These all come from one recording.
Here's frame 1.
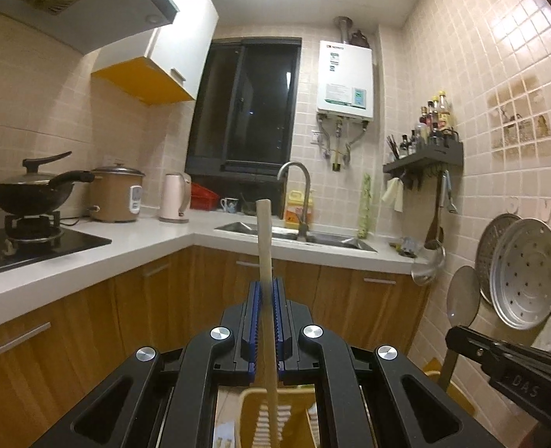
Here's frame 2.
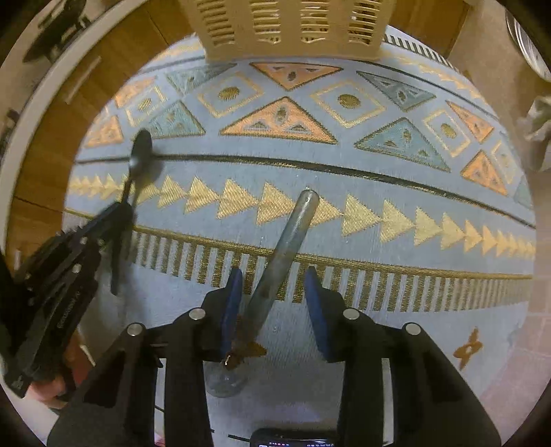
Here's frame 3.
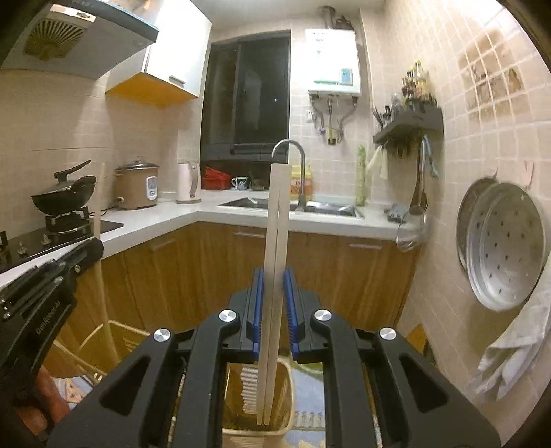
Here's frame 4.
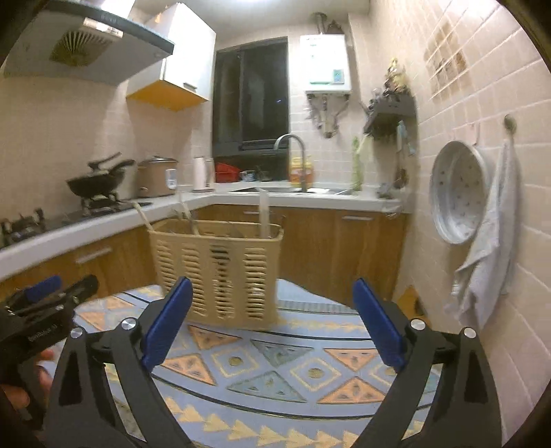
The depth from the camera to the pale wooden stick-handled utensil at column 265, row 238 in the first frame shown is 4.6 inches.
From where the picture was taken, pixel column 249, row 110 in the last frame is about 63.3 inches away.
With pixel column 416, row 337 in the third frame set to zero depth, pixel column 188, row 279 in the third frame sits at 14.0 inches.
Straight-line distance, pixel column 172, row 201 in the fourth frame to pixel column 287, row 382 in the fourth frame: 36.5 inches.
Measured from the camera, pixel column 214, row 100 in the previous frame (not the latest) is 57.9 inches away.
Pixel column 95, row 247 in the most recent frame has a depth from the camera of 18.7 inches.
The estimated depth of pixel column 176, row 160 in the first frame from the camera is 54.9 inches.
